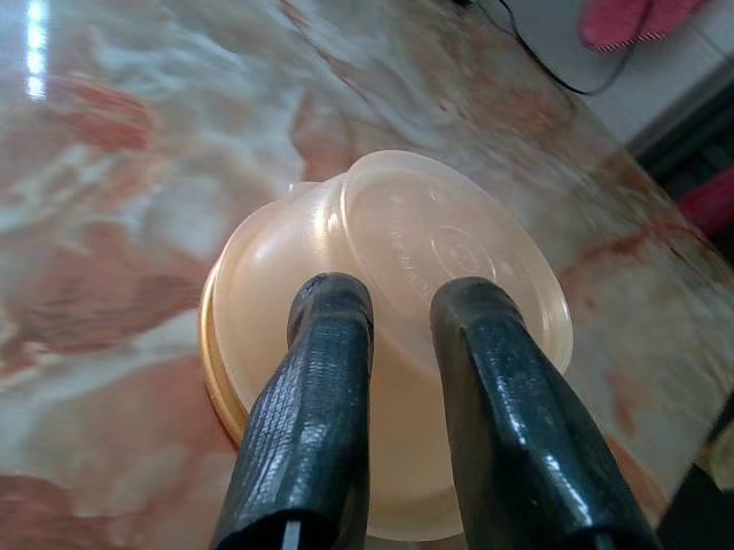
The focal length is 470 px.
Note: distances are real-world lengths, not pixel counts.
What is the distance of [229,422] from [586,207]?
1.258ft

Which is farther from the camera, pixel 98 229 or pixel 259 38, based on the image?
pixel 259 38

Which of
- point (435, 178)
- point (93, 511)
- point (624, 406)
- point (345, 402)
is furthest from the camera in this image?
point (624, 406)

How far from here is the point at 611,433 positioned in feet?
0.772

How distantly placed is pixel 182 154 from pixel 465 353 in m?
0.161

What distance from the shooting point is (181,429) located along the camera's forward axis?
0.129 meters

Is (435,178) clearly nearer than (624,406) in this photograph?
Yes

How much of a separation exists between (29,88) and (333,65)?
187mm

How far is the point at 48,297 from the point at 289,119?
15.2 centimetres

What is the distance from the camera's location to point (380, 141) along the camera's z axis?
28.3 centimetres

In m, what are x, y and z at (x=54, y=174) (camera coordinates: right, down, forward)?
(-0.106, -0.033, 0.153)

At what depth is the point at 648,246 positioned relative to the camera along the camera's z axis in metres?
0.451

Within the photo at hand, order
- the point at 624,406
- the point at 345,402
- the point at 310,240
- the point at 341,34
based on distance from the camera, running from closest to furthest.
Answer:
the point at 345,402
the point at 310,240
the point at 624,406
the point at 341,34

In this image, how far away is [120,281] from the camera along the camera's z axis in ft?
0.473

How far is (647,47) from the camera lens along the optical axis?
73.5 centimetres

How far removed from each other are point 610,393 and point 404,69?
28.2 centimetres

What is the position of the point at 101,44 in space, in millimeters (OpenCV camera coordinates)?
(-119, -101, 202)

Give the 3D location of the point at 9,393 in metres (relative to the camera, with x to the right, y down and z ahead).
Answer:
(-0.089, 0.029, 0.113)

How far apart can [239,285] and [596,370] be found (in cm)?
21.2

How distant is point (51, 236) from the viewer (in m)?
0.141

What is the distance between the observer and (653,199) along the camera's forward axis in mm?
592

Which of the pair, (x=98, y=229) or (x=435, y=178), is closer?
(x=98, y=229)

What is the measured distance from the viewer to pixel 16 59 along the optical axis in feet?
0.568
